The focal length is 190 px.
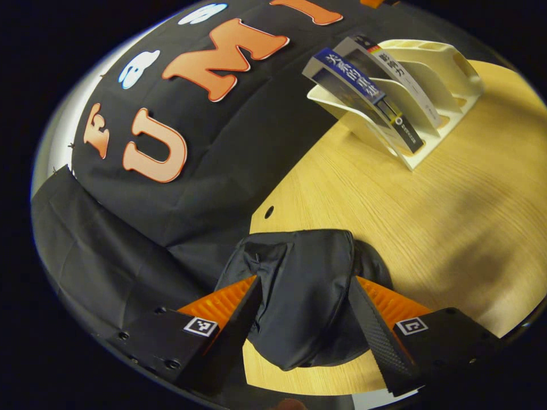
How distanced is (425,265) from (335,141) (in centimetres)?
50.1

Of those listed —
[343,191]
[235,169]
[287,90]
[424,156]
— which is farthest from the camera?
[235,169]

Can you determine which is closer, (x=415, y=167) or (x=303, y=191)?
(x=415, y=167)

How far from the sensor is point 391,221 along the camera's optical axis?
0.228 m

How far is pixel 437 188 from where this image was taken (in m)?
0.177

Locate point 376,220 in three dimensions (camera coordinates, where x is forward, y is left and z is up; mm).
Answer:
(254, -163, -28)

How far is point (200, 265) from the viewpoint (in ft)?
2.930

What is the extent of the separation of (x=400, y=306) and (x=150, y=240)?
1.085m

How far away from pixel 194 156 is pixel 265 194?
358mm

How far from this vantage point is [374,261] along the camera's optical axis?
0.602ft

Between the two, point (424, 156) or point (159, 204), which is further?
point (159, 204)

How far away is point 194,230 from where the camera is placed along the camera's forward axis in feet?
2.796

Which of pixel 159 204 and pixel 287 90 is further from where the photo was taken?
pixel 159 204

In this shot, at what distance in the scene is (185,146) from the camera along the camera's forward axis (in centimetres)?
61.4

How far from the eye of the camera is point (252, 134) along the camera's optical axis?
627 millimetres

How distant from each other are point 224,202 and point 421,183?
0.733 m

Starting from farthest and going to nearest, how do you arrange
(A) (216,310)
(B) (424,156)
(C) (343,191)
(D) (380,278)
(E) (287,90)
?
(E) (287,90), (C) (343,191), (B) (424,156), (D) (380,278), (A) (216,310)

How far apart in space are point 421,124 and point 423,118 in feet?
0.080

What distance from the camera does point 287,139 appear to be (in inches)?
25.89

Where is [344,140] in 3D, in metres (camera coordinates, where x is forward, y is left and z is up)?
(0.486, -0.206, 0.222)

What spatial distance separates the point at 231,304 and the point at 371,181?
1.065ft

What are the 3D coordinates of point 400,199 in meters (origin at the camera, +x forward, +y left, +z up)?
(0.232, -0.195, 0.012)

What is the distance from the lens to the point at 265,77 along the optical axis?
1.570 feet
